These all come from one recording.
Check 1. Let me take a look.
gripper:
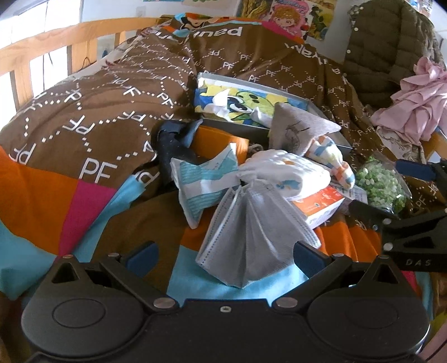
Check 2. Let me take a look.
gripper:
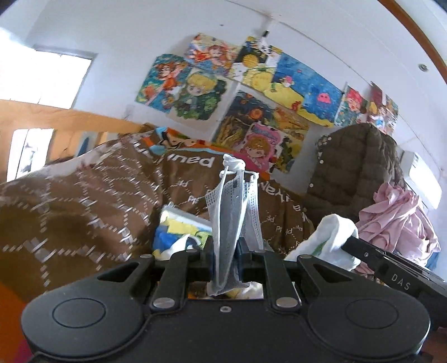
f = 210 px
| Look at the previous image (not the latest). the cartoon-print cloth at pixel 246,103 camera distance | 49.3 cm |
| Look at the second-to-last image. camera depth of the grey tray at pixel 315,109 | 55.7 cm |
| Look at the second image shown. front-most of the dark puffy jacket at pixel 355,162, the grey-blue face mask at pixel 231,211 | the grey-blue face mask |
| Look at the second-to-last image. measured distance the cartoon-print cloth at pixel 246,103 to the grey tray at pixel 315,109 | 22.9 cm |
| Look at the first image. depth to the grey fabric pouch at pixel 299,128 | 24.8 cm |
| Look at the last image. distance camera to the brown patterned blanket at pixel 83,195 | 30.9 cm |
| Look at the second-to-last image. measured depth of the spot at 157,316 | 5.2 cm |
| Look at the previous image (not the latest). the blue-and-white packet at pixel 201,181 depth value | 20.3 cm |
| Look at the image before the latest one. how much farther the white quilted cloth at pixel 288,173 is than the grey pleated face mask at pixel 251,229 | 3.5 cm |
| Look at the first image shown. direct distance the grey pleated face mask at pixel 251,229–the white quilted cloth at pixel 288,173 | 7.6 cm |
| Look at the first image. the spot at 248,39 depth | 59.4 cm |
